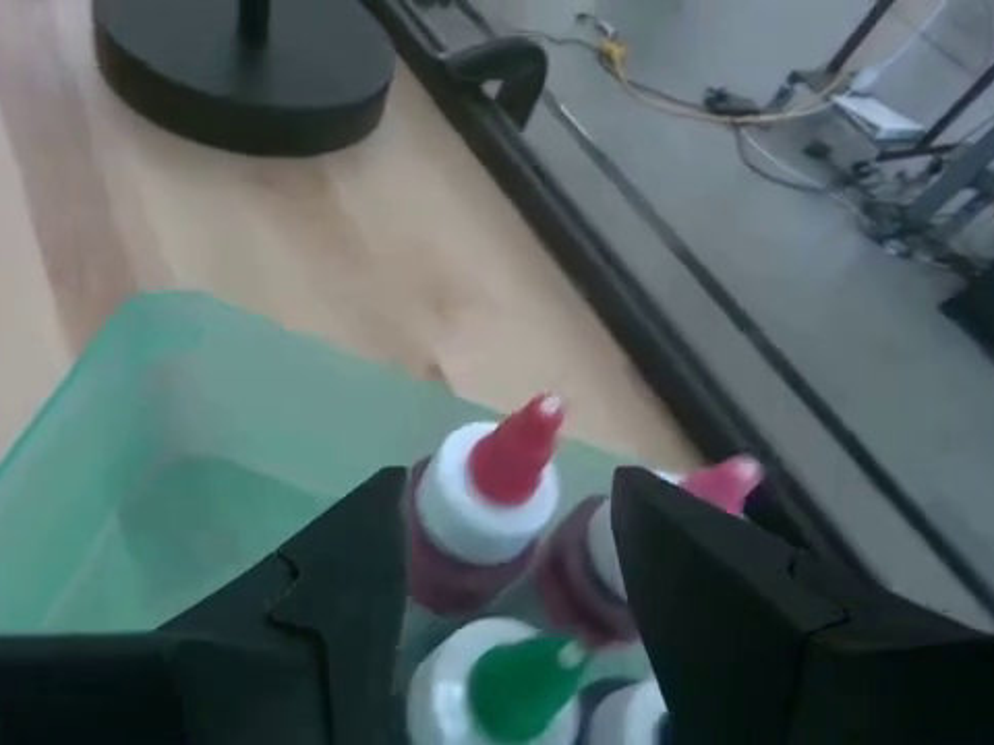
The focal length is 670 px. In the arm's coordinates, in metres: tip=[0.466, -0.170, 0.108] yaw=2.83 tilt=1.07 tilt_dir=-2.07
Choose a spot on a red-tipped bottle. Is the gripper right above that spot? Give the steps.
Red-tipped bottle: at (477, 499)
Going straight down, the gripper lands at: (421, 596)
Error right in the image ≈ 0.004 m
Error up in the image ≈ 0.012 m
Image right, in the arm's axes = (cos(yaw), sin(yaw)) = (cos(2.83), sin(2.83)) = (-0.952, 0.307)
Image up, in the arm's axes = (-sin(yaw), cos(yaw)) = (-0.307, -0.952)
Move = error right × image right + error up × image up = 0.004 × (-0.952, 0.307) + 0.012 × (-0.307, -0.952) = (-0.007, -0.010) m
New position = tip + move = (0.466, -0.170) + (-0.007, -0.010) = (0.459, -0.180) m
Length of the move = √((-0.007)² + (-0.010)²) = 0.012 m
Lined up (within 0.02 m)? 0.012 < 0.02, so yes
